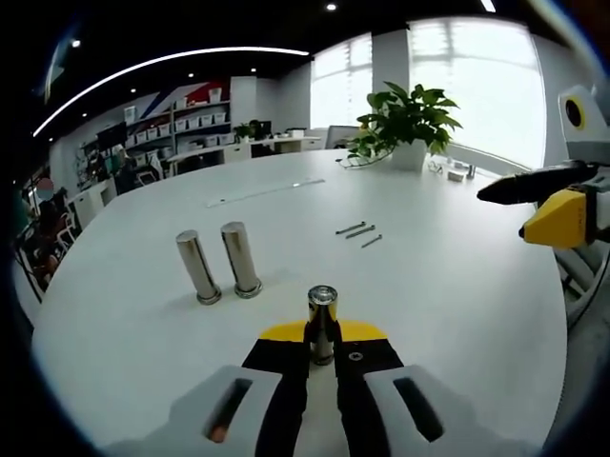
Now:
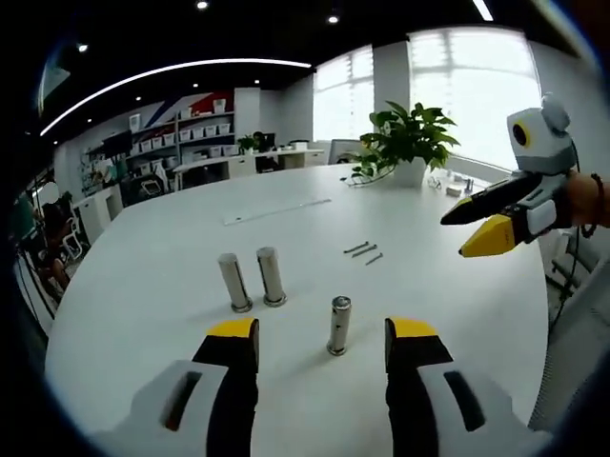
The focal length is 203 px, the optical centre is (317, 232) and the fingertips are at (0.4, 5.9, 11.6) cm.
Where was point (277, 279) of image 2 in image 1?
[249, 264]
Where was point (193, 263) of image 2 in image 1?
[167, 248]
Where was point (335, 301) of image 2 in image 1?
[314, 292]
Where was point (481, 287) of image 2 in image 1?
[491, 278]
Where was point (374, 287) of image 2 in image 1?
[370, 272]
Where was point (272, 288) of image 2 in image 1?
[243, 275]
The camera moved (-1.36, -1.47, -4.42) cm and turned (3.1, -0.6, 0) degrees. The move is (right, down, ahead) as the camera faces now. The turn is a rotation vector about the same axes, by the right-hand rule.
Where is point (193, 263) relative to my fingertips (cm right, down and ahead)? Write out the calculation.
Same point in image 1: (167, 248)
Lens distortion: too large to triangulate
Estimated depth ≈ 27.9 cm
Right of the camera ≈ -19.9 cm
Down from the camera ≈ 4.9 cm
Offset = (right, down, depth) - fingertips = (-19.9, 4.9, 27.9) - (0.4, 5.9, 11.6) = (-20.3, -1.0, 16.3) cm
Between the fingers? no
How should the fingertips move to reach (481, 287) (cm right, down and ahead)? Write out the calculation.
Same point in image 1: (491, 278)
Lens distortion: too large to triangulate
Estimated depth ≈ 21.5 cm
Right of the camera ≈ 23.8 cm
Down from the camera ≈ 7.9 cm
Offset = (right, down, depth) - fingertips = (23.8, 7.9, 21.5) - (0.4, 5.9, 11.6) = (23.4, 2.0, 9.9) cm
Between the fingers? no
